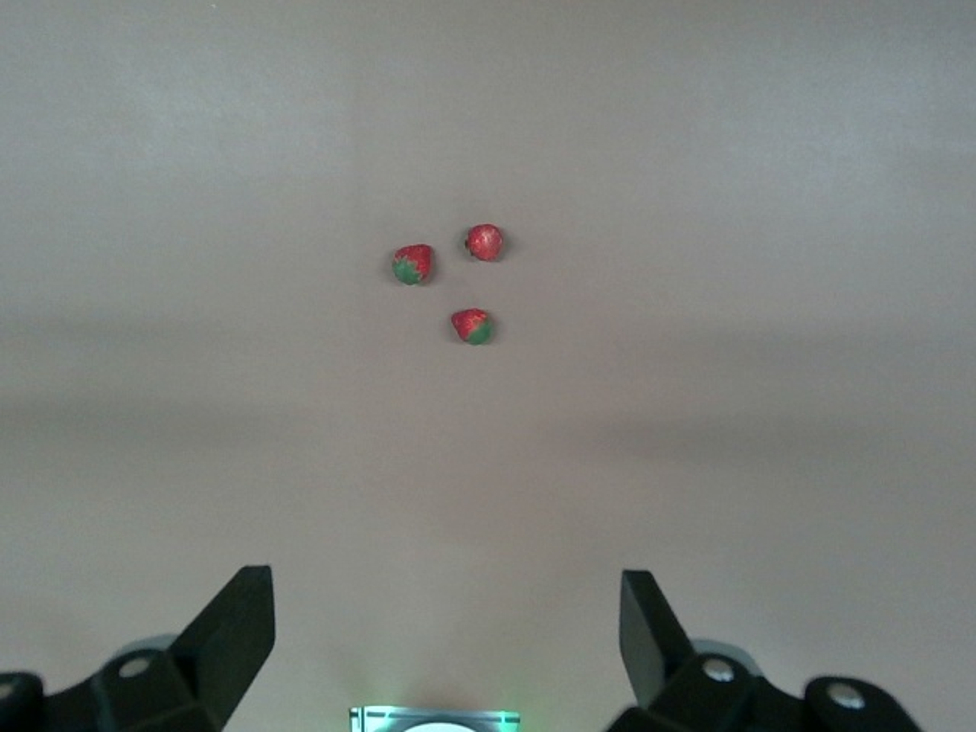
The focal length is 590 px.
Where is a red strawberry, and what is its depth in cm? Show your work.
Position in the image: (412, 260)
Edges: (392, 264), (432, 264)
Span in pixels = 432 - 392 = 40 px
True span ≈ 3.4 cm
Depth = focal length * true span / span in pixels = 590 * 3.4 / 40 = 50.1 cm
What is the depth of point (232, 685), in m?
0.13
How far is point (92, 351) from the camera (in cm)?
55.6
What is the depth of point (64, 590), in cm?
63.1
